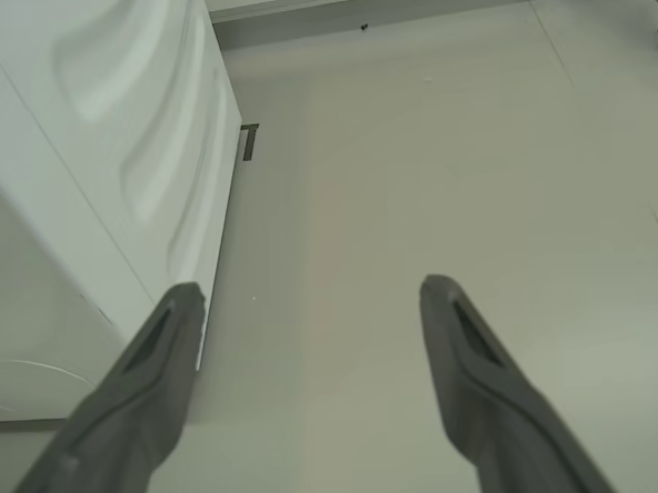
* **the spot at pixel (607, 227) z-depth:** 57.6 centimeters
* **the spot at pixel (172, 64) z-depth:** 50.7 centimeters
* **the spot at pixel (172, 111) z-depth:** 49.8 centimeters
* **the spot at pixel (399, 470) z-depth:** 44.4 centimeters
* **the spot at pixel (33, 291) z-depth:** 33.4 centimeters
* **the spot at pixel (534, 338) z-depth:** 50.5 centimeters
